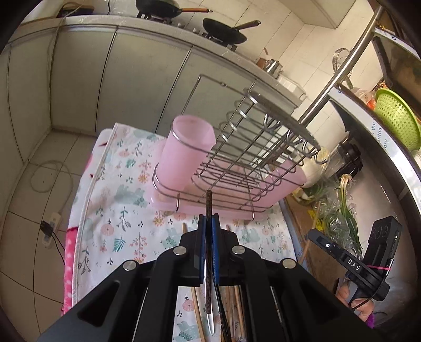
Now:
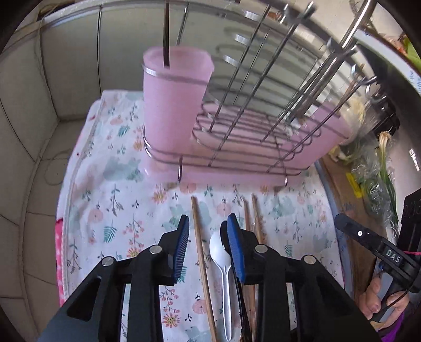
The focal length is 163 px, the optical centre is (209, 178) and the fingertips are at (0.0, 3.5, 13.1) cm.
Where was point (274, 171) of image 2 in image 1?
[244, 208]
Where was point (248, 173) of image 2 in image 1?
[225, 209]
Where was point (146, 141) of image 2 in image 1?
[156, 178]
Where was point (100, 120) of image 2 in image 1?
[110, 149]
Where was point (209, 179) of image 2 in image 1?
[196, 211]
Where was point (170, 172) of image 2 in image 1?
[170, 203]
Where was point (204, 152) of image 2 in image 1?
[196, 191]
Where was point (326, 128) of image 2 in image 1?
[284, 180]
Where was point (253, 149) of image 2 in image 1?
[230, 192]
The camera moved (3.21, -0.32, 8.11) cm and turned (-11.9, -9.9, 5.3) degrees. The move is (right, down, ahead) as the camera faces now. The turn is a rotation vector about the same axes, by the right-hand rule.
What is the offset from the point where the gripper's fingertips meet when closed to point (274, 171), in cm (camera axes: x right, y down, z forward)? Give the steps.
In image 1: (244, 208)
Lens distortion: small
Corrected for the turn = (244, 208) rotated by (11.9, 9.9, -5.3) degrees = (275, 170)
Disparity in x = 275 - 274 = 1 px, too small to triangulate
Depth: about 24.5 cm
Right of the camera: about 10.5 cm
Down from the camera: about -1.1 cm
Offset = (right, down, depth) - fingertips = (10.5, -1.1, 24.5) - (0.0, 3.5, 13.1) = (10.5, -4.6, 11.4) cm
Between the fingers? no
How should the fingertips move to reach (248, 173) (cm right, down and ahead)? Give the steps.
In image 1: (225, 209)
Lens distortion: small
Corrected for the turn = (225, 209) rotated by (11.9, 9.9, -5.3) degrees = (255, 172)
Disparity in x = 255 - 248 = 7 px, too small to triangulate
Depth: about 23.0 cm
Right of the camera: about 5.7 cm
Down from the camera: about -0.7 cm
Offset = (right, down, depth) - fingertips = (5.7, -0.7, 23.0) - (0.0, 3.5, 13.1) = (5.7, -4.2, 9.9) cm
Between the fingers? no
